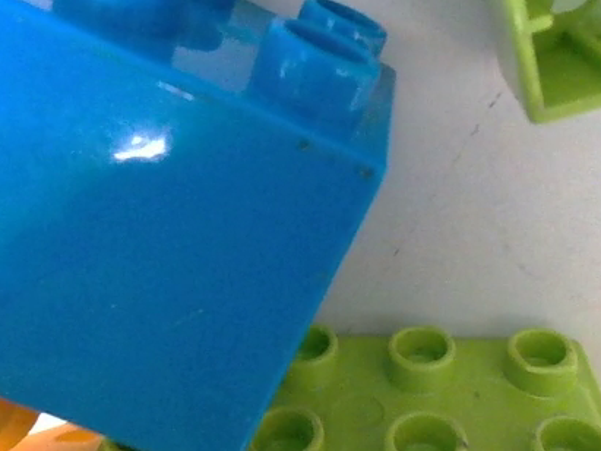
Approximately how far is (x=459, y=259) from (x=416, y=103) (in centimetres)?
2.3

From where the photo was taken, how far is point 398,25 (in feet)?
0.216

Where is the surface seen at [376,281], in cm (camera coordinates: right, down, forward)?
(1.1, 0.8, 8.2)

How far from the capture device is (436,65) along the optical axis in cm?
6.7

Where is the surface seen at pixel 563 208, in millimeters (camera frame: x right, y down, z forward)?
(35, -2, 73)

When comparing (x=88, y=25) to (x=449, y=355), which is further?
(x=449, y=355)

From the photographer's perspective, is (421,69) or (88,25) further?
(421,69)

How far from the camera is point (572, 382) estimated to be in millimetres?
70

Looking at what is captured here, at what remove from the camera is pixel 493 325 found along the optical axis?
3.26 inches

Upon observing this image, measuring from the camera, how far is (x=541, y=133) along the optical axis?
6.9 cm

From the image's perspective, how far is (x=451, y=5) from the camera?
6.4 centimetres

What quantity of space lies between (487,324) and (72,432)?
0.062 metres

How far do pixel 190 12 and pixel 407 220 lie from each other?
0.128 feet

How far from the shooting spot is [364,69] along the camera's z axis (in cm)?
4.2

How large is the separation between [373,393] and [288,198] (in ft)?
0.131

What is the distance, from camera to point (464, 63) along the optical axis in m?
0.067
